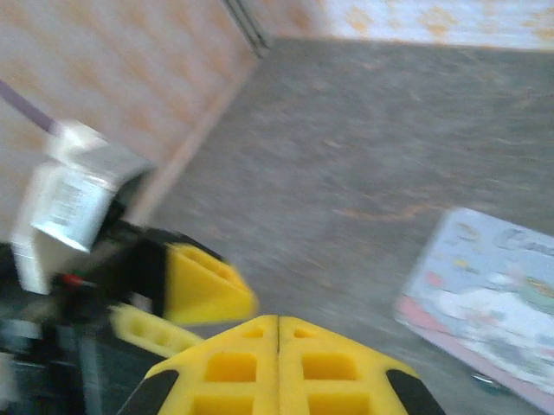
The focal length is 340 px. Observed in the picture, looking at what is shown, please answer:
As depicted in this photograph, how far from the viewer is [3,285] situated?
0.162 meters

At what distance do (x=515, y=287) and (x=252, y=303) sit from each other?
0.227 meters

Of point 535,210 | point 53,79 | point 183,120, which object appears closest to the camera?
point 535,210

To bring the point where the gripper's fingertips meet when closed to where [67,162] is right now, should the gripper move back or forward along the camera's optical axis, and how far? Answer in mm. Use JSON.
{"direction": "forward", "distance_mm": 48}

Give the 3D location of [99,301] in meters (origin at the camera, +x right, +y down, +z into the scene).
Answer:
(-0.086, 0.046, 0.160)

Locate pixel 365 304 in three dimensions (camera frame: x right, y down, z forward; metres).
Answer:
(0.102, 0.120, 0.405)

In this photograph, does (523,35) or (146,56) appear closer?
(523,35)

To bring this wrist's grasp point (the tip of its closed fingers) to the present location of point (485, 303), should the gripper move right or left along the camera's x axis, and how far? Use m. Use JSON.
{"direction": "right", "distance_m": 0.175}

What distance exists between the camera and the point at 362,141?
514 mm

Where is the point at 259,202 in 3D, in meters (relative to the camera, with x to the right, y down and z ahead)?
(-0.035, -0.003, 0.553)

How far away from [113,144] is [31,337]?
93 millimetres

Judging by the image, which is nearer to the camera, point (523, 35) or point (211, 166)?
point (523, 35)

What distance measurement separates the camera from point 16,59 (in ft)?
1.709

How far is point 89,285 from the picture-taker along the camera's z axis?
0.163 m

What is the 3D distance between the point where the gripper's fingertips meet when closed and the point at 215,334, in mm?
422

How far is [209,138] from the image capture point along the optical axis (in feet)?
2.269

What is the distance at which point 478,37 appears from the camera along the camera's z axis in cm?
48.7

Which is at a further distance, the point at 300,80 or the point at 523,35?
the point at 300,80

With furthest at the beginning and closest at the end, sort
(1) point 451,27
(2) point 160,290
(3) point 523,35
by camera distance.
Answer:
(1) point 451,27
(3) point 523,35
(2) point 160,290

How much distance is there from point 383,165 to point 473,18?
0.786 feet

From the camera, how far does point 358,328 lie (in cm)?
39.7

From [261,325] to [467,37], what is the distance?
572mm

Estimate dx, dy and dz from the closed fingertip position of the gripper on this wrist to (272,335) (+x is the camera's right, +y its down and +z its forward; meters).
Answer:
(-0.002, -0.005, -0.015)

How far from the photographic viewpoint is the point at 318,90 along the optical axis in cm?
60.8

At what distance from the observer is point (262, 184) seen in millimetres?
567

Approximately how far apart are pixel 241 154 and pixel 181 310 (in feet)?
1.446

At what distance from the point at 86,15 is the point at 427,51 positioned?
1.858 ft
